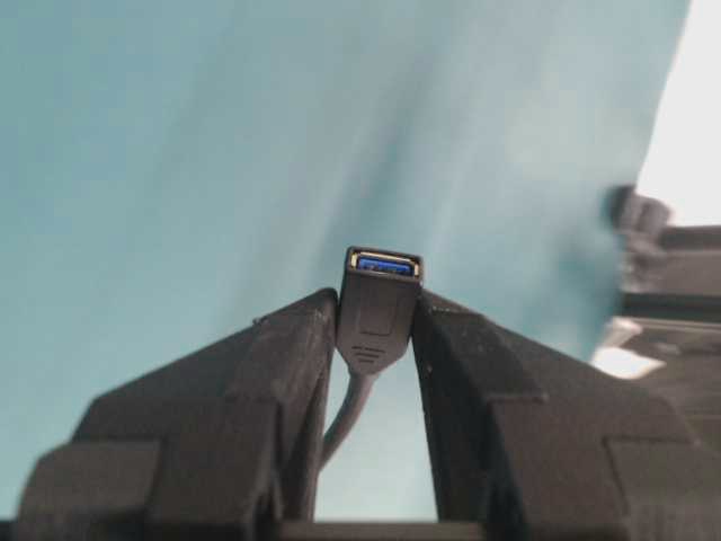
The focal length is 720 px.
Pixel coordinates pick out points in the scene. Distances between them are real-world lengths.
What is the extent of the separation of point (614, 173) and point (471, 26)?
0.538 ft

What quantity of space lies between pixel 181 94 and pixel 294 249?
0.10m

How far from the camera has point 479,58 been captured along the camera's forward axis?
0.45m

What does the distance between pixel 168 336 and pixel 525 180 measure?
0.847 ft

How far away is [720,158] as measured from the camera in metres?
0.63

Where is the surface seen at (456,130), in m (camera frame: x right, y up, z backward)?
(0.068, 0.085, -0.447)

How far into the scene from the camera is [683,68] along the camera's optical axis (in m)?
0.57

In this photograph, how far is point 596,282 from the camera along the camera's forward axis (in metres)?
0.52

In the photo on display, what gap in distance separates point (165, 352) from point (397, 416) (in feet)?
0.49

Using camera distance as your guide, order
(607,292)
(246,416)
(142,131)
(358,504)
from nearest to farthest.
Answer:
1. (246,416)
2. (142,131)
3. (358,504)
4. (607,292)

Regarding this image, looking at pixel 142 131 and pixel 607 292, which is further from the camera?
pixel 607 292

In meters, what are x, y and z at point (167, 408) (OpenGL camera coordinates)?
(-0.020, -0.016, -0.081)

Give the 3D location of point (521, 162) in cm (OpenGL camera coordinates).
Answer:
(11.5, 6.9, -47.7)

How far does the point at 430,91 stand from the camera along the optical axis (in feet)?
1.43

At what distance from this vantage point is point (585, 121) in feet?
1.66

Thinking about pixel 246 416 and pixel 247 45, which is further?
pixel 247 45

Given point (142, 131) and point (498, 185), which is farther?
point (498, 185)

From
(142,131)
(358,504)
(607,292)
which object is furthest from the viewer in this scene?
(607,292)

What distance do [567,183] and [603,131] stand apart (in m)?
0.05

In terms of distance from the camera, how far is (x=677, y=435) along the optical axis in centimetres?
7.6

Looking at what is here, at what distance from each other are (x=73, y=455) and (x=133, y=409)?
10 mm

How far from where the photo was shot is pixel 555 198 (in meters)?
0.50

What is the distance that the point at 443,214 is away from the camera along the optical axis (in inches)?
17.55
